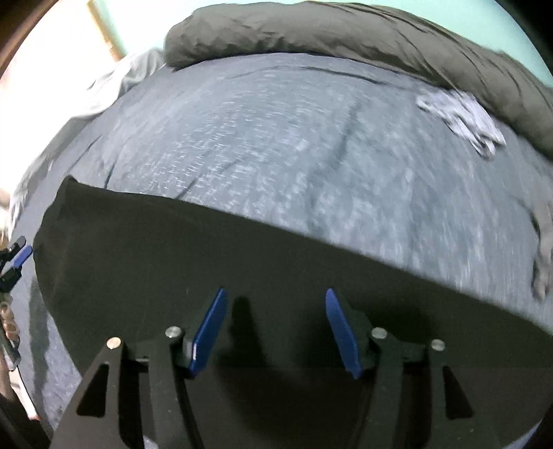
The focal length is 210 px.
camera proximity the point at (x=235, y=158) vs the black garment at pixel (x=166, y=263): The black garment at pixel (x=166, y=263).
the blue-grey bed cover at pixel (x=277, y=138) depth (from camera): 25.2 centimeters.
depth to the point at (x=344, y=233): 17.9 centimeters.
the point at (x=434, y=331) vs the point at (x=275, y=93) farther: The point at (x=275, y=93).
the point at (x=157, y=75) camera range: 62.5 centimeters.
depth reading for the point at (x=292, y=79): 34.1 centimeters.
depth to the point at (x=382, y=139): 23.4 centimeters.
